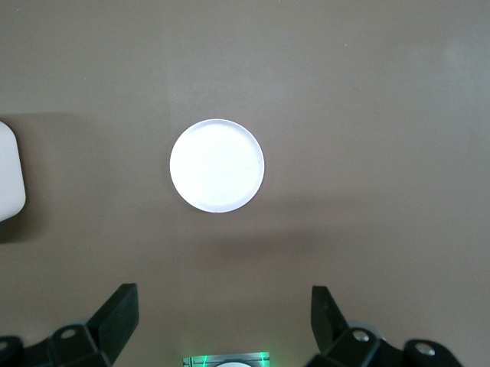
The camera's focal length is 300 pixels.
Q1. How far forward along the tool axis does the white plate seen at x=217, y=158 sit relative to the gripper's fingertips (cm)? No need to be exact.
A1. Approximately 44 cm

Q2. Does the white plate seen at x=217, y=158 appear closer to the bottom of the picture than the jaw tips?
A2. No

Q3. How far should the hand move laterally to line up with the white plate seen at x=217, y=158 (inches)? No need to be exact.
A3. Left 2 in

